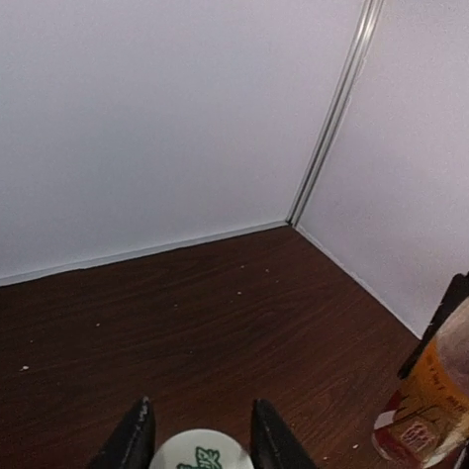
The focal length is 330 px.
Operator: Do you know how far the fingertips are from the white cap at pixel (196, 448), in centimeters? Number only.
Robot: 1.1
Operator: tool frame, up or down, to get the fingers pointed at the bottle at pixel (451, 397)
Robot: down
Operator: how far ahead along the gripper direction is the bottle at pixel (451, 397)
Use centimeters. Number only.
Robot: 1.0
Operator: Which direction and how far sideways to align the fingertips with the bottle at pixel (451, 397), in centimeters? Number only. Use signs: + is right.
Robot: 11.5
